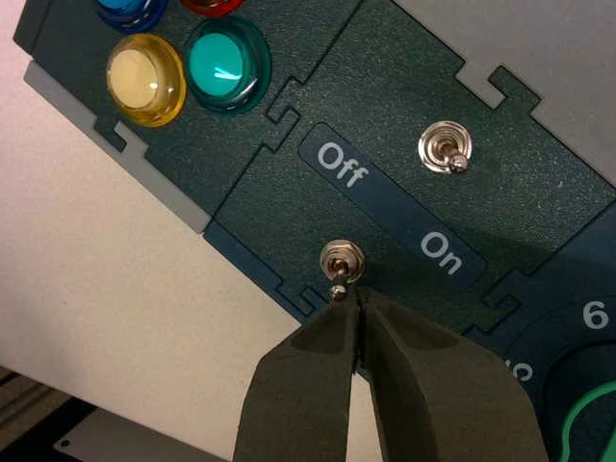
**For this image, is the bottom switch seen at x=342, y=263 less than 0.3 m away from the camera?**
Yes.

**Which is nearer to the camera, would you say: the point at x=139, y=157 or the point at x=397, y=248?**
The point at x=397, y=248.

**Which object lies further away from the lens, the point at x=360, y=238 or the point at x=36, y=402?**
The point at x=36, y=402.

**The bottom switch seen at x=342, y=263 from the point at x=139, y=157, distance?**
0.092 m.

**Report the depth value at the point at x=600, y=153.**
0.117 m.

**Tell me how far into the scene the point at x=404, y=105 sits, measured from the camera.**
0.132 m.

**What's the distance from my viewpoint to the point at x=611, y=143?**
0.116 m.

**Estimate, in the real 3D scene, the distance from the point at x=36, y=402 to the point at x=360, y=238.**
0.377 m.

